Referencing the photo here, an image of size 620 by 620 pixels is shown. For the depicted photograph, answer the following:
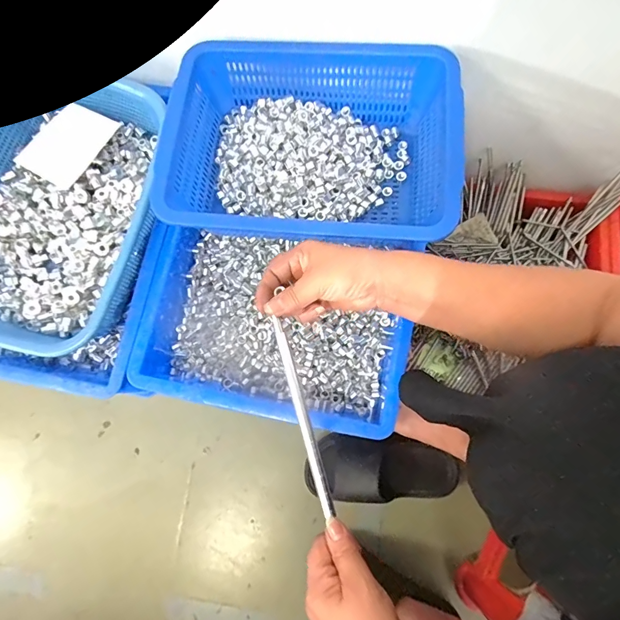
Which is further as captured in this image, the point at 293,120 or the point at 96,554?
the point at 96,554

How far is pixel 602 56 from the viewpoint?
532 millimetres

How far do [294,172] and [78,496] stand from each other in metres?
0.710

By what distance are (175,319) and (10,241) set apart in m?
0.233

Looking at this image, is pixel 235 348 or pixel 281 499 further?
pixel 281 499

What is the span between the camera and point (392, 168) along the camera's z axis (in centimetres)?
48.6

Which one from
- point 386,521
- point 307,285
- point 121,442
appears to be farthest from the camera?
point 121,442

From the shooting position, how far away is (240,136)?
1.583 ft

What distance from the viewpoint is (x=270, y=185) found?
464mm

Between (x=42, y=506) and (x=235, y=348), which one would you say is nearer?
(x=235, y=348)

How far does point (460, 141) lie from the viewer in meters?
0.391

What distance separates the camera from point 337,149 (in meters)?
0.473

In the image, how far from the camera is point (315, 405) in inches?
18.15

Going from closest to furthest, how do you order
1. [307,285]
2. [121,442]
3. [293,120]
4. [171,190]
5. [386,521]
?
[307,285]
[171,190]
[293,120]
[386,521]
[121,442]

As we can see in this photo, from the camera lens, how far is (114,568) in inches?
27.43

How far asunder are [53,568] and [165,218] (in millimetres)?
714

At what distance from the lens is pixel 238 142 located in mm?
481

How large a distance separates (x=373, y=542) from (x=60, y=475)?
1.946 feet

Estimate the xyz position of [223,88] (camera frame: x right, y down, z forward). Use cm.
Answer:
(-10.8, -27.8, 48.6)

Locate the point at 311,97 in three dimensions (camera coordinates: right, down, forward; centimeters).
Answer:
(0.2, -26.6, 48.5)

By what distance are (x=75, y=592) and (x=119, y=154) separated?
0.754 metres

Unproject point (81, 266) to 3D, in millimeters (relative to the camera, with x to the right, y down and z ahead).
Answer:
(-281, -54, 476)

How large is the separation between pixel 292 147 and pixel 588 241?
1.686ft
